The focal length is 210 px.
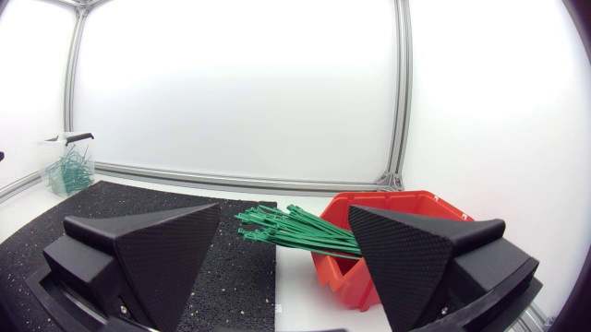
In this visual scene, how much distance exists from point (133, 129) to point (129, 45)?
31.4 centimetres

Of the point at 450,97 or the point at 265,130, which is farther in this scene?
the point at 265,130

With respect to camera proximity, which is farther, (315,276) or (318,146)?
(318,146)

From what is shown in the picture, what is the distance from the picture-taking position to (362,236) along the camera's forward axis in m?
0.09

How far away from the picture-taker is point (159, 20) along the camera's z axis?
505 millimetres

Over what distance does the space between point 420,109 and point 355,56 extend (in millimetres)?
250

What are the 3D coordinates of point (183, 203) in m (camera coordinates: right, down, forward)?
(-0.254, 0.117, 0.461)

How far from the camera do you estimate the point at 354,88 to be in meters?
0.59

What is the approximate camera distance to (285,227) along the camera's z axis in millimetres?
266

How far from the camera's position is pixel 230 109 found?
23.32 inches

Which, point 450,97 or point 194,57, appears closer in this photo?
point 450,97

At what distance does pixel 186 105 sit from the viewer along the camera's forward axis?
1.913ft

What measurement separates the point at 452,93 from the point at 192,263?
0.55 meters

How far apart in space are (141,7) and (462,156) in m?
1.07

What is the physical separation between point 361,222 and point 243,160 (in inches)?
22.27

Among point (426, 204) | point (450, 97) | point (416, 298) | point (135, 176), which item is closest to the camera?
point (416, 298)

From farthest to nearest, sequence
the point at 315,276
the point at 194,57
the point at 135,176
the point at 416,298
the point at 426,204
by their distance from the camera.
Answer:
the point at 135,176, the point at 194,57, the point at 426,204, the point at 315,276, the point at 416,298

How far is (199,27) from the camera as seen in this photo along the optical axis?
524mm

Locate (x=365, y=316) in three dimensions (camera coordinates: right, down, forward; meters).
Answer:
(0.103, 0.212, 0.201)

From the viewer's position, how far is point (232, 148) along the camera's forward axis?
61.9 cm

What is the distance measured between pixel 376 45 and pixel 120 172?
38.50 inches

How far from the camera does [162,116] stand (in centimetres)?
58.7

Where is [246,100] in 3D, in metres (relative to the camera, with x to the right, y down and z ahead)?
(-0.118, -0.159, 0.589)
